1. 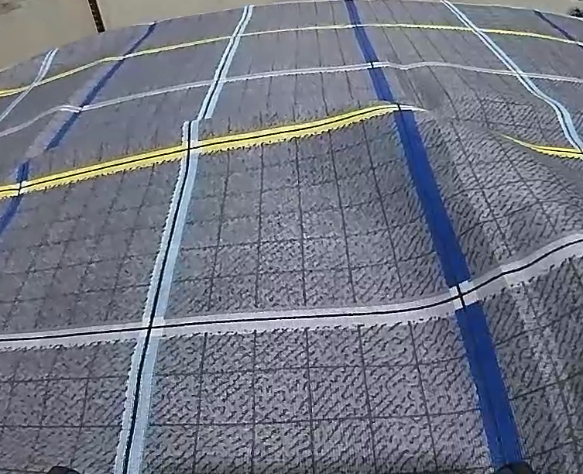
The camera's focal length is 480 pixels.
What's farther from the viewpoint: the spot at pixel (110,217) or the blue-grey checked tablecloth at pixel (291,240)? the spot at pixel (110,217)
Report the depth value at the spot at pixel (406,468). about 4 in
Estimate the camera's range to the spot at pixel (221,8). about 30 in
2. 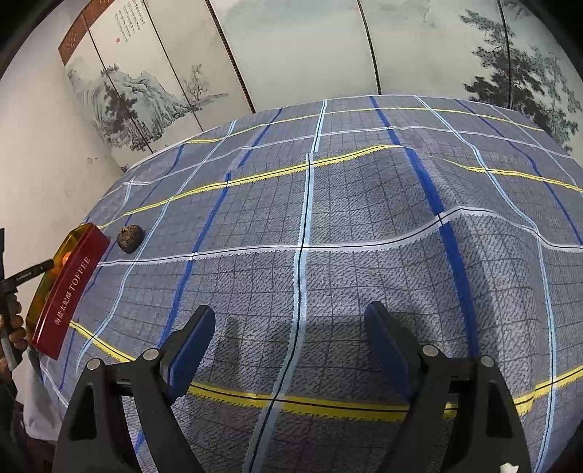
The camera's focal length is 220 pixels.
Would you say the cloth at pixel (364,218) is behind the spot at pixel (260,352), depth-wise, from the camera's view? yes
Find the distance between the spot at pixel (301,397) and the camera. about 4 in
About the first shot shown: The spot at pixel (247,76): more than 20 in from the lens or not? no
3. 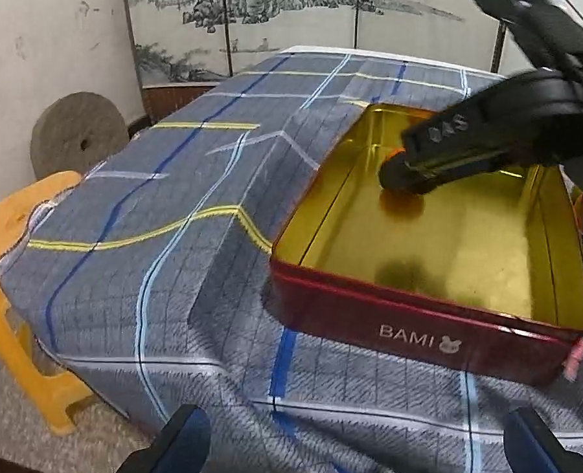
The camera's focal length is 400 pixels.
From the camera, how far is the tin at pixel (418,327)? about 7 in
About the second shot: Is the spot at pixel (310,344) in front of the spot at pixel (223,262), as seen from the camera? yes
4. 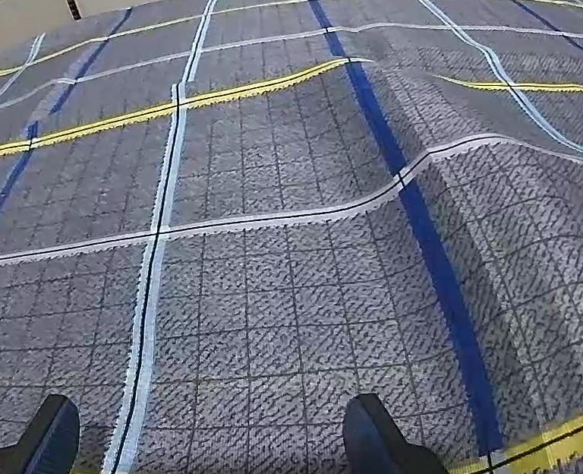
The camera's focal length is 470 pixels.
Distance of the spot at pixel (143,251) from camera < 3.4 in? no
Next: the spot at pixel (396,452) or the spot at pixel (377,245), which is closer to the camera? the spot at pixel (396,452)
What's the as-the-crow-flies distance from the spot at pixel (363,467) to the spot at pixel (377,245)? about 3 in
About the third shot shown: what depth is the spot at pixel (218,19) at about 52 in
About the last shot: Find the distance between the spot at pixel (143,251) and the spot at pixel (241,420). about 3 in
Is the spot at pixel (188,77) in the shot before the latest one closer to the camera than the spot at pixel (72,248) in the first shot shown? no
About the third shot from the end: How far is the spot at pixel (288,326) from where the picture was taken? about 5 in
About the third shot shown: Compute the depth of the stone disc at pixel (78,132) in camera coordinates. about 55 in
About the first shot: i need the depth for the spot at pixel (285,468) about 4 in
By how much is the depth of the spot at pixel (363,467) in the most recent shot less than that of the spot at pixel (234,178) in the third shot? 8 in
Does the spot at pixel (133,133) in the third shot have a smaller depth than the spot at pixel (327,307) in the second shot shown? no
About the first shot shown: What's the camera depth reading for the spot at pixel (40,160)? about 10 in
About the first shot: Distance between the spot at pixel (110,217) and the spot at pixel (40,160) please about 4 in
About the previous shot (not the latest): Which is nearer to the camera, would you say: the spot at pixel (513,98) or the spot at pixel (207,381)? the spot at pixel (513,98)
